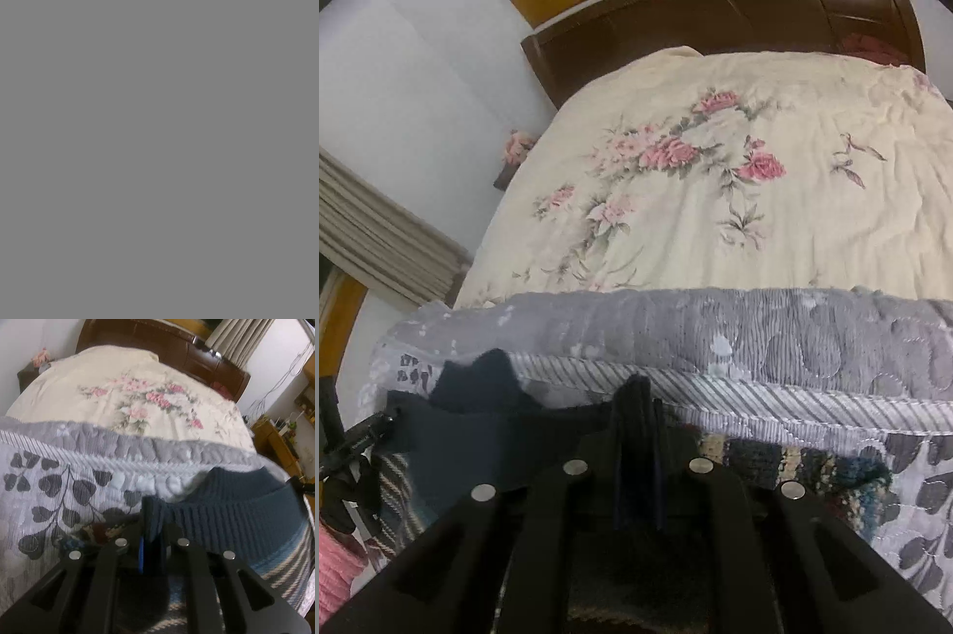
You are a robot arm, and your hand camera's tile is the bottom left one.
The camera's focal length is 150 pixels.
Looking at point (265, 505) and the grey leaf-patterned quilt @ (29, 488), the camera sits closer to the grey leaf-patterned quilt @ (29, 488).
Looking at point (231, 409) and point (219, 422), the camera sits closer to point (219, 422).
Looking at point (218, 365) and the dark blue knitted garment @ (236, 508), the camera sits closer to the dark blue knitted garment @ (236, 508).
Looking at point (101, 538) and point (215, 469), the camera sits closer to point (101, 538).
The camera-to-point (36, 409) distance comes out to 14.1 inches.
